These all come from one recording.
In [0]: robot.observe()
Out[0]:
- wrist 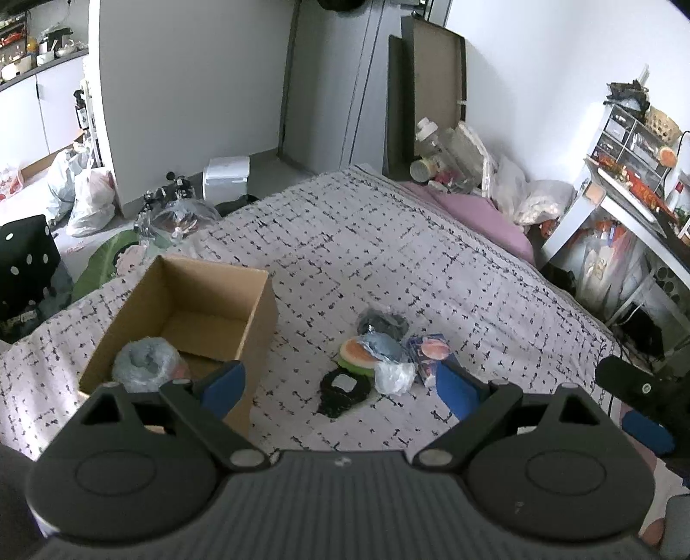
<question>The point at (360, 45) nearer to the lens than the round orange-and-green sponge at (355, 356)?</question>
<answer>No.</answer>
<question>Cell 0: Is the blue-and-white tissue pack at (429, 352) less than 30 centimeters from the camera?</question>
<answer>No.</answer>
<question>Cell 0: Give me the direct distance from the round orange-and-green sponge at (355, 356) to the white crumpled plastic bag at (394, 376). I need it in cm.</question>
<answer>roughly 5.2 centimeters</answer>
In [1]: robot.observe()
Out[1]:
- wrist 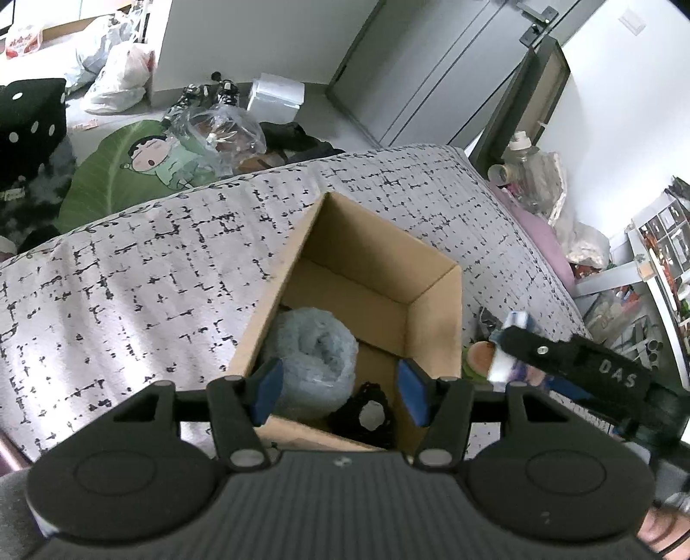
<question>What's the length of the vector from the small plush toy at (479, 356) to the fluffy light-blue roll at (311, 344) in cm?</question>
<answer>Best guess: 22.2 centimeters.</answer>
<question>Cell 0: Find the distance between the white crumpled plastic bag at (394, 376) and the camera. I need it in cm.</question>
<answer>Its depth is about 32.5 centimeters.</answer>
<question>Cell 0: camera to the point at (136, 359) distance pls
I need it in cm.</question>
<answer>Approximately 27.0 centimeters.</answer>
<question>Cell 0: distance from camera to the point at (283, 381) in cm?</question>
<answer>It's 35.3 centimeters away.</answer>
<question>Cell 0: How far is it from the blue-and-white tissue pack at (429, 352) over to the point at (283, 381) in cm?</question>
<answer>Roughly 17.6 centimeters.</answer>
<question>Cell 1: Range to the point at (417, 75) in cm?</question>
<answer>Its depth is about 108.7 centimeters.</answer>
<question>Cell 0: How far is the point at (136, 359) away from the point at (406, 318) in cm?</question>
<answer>Estimated: 33.1 centimeters.</answer>
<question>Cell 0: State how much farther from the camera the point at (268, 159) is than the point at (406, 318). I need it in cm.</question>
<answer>Roughly 117.5 centimeters.</answer>
